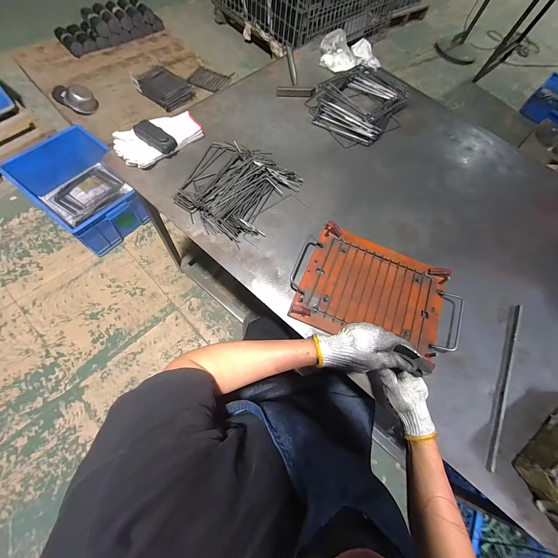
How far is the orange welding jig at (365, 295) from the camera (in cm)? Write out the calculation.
Opposite edges: (295, 263), (460, 330)
Real span across the line of sight ≈ 38.7 cm
Span in pixels = √((460 - 295)² + (330 - 263)²) = 178 px
Focal length ≈ 260 px
Depth = focal length · real span / span in pixels = 260 · 38.7 / 178 = 56.5 cm
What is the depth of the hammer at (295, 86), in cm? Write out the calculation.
Opposite edges: (289, 46), (289, 97)
Real span across the line of sight ≈ 16.9 cm
Span in pixels = 97 - 46 = 51 px
Depth = focal length · real span / span in pixels = 260 · 16.9 / 51 = 86.2 cm
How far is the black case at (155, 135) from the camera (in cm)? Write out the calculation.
Opposite edges: (136, 124), (174, 150)
Real span across the line of sight ≈ 11.7 cm
Span in pixels = √((174 - 136)² + (150 - 124)²) = 46 px
Depth = focal length · real span / span in pixels = 260 · 11.7 / 46 = 66.1 cm
